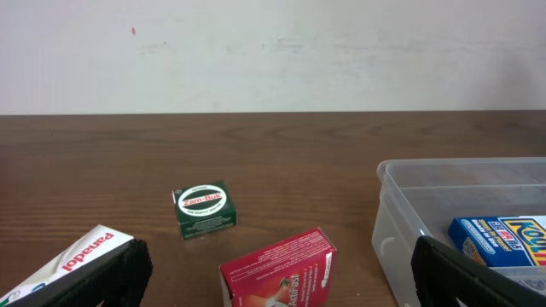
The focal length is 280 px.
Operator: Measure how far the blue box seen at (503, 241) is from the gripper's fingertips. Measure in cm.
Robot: 29.4 centimetres
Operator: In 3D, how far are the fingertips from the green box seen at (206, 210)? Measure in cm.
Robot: 23.3 centimetres
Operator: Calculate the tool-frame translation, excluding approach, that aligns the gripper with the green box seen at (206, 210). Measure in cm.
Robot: 7.8 centimetres to the left, 12.3 centimetres down
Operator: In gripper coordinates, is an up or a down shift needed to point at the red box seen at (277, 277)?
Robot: down
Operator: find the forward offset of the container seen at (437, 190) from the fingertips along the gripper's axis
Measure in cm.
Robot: 17.0 centimetres
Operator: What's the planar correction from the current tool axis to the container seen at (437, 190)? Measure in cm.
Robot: 16.9 centimetres to the right, 8.8 centimetres down
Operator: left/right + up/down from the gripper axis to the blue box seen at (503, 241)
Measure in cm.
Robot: 22.8 centimetres to the right, 12.7 centimetres down
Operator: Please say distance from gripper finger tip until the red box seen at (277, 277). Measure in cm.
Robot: 11.3 centimetres
